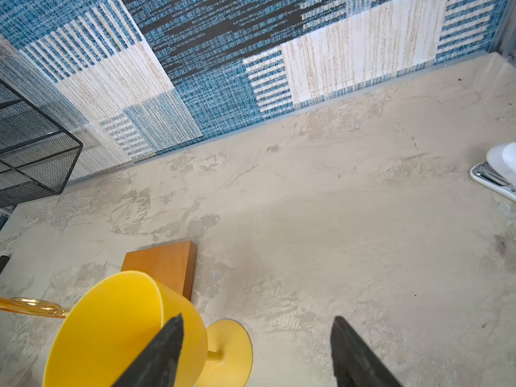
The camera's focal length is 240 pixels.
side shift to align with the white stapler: right 10 inches
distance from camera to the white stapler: 9 inches
